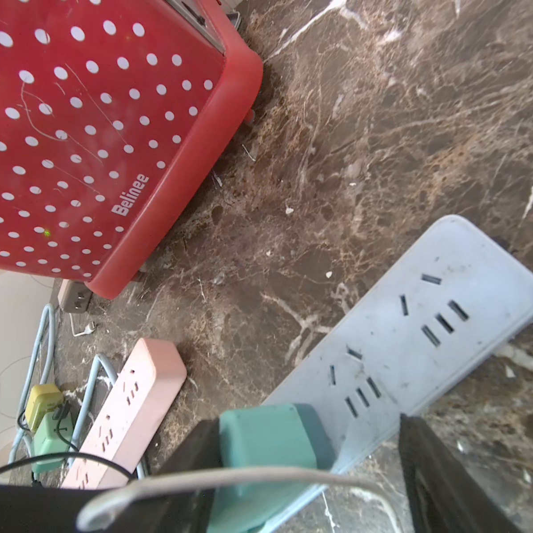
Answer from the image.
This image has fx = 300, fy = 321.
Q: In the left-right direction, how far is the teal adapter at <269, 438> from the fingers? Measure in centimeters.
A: 1.5cm left.
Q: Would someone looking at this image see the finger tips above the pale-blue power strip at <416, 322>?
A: No.
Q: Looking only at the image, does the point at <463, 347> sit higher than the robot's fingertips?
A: Yes.
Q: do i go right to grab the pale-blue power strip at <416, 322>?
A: Yes.
